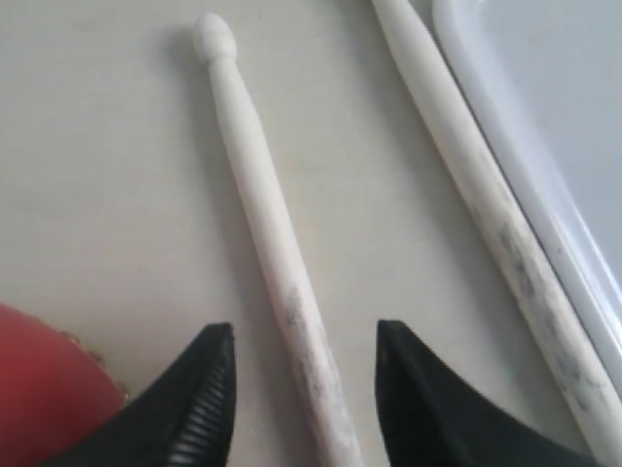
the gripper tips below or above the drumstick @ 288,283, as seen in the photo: Below.
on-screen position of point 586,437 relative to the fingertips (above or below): Below.
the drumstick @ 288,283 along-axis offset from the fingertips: 4 cm.
